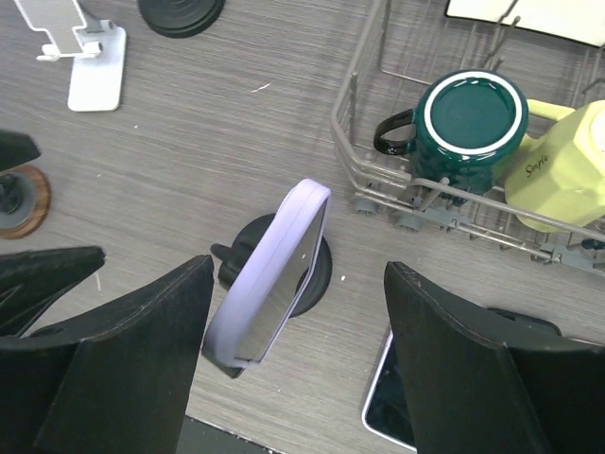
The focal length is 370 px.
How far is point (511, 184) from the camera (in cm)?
33.2
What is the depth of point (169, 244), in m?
0.418
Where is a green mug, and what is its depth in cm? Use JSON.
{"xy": [469, 118], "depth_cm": 27.8}
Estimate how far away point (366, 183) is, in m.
0.300
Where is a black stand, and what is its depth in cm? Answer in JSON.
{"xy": [171, 18], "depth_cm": 44.1}
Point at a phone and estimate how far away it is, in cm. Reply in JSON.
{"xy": [385, 415], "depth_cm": 35.9}
